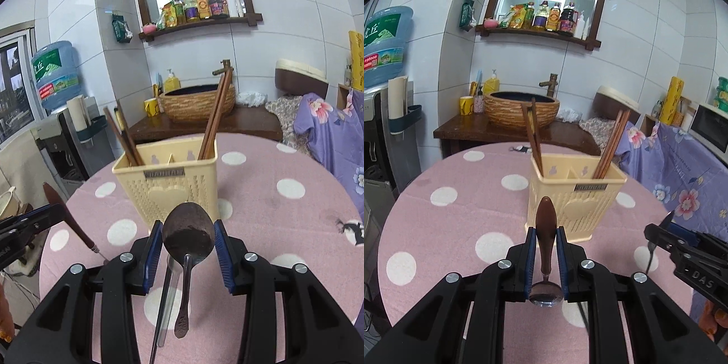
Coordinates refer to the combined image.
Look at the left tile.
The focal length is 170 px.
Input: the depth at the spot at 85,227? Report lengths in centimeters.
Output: 36 cm
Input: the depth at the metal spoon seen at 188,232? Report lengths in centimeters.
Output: 10 cm
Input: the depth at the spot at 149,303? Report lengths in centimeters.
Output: 21 cm
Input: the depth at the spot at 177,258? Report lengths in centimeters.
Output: 11 cm
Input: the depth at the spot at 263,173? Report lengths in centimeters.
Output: 40 cm
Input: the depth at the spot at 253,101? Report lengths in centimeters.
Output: 85 cm
